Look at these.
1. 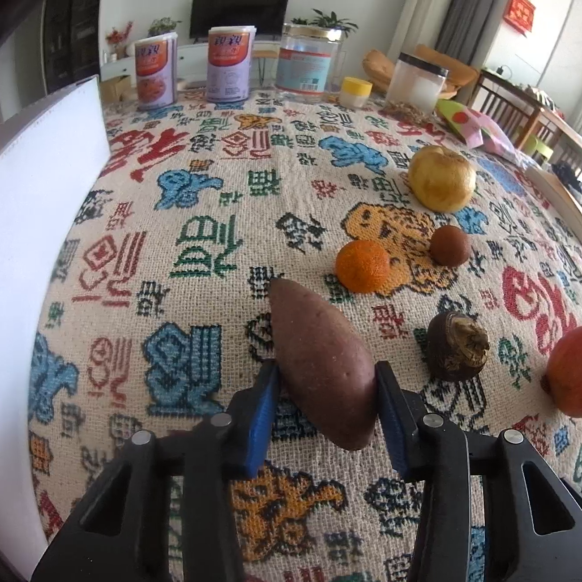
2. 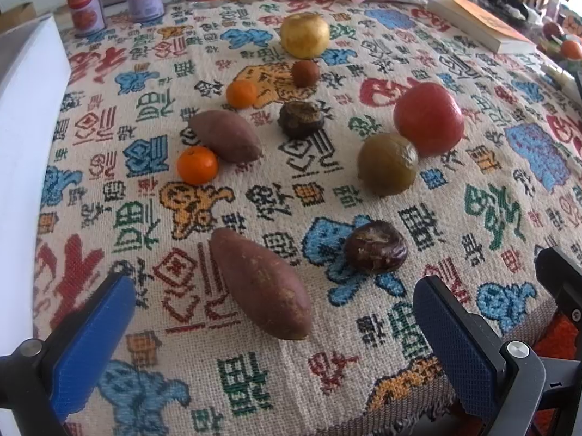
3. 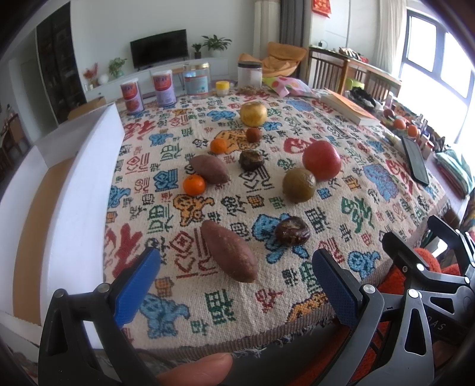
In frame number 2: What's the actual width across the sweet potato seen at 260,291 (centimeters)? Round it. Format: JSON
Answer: {"result_cm": 4}
